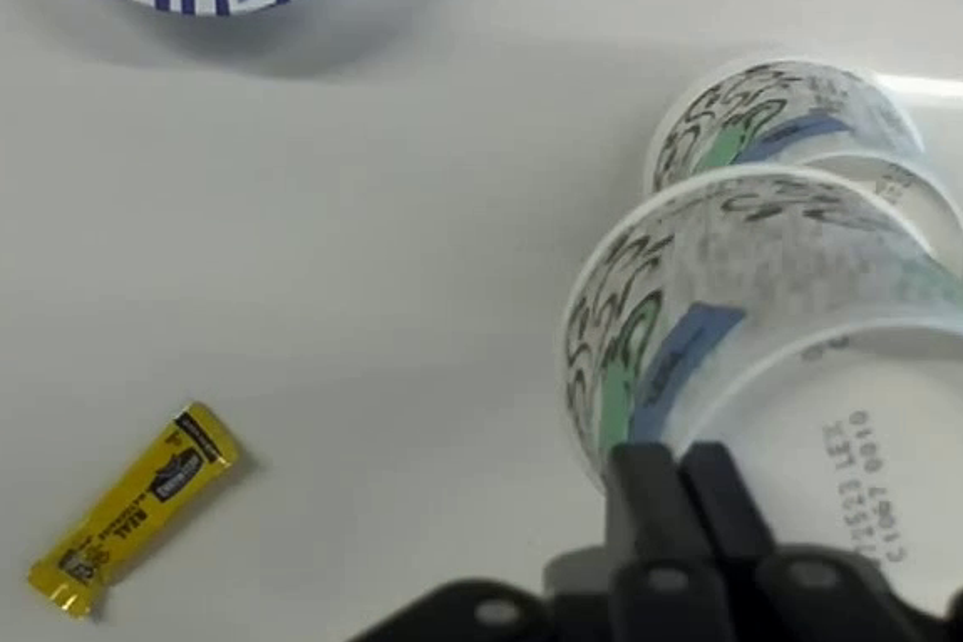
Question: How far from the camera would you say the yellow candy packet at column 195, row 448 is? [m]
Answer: approximately 0.470 metres

